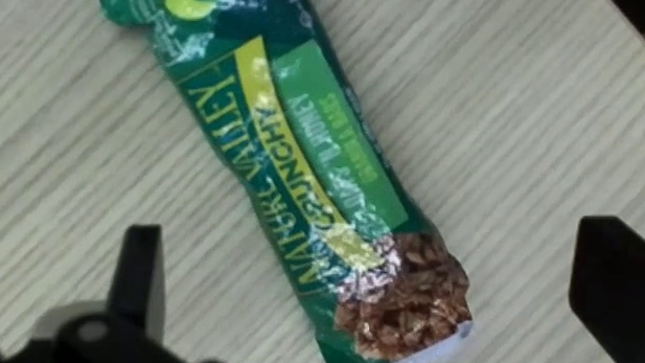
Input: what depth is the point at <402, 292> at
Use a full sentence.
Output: The distance from the camera to the point at <402, 292> is 20.5 centimeters.
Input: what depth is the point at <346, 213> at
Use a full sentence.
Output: The distance from the camera to the point at <346, 213> is 19.6 centimeters.
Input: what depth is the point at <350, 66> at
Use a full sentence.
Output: The distance from the camera to the point at <350, 66> is 21.6 centimeters.
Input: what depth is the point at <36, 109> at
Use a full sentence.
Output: The distance from the camera to the point at <36, 109> is 20.1 centimeters.
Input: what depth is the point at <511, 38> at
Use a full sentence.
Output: The distance from the camera to the point at <511, 38> is 22.4 centimeters.
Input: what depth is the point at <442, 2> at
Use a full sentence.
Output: The distance from the camera to the point at <442, 2> is 21.8 centimeters.
